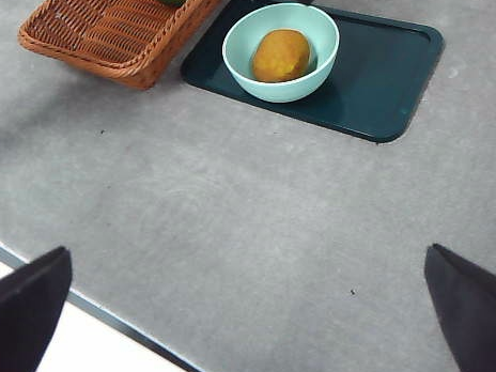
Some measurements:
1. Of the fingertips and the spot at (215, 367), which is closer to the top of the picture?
the fingertips
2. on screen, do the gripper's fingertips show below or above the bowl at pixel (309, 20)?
below
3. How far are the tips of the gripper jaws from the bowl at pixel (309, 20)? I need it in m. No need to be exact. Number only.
0.43
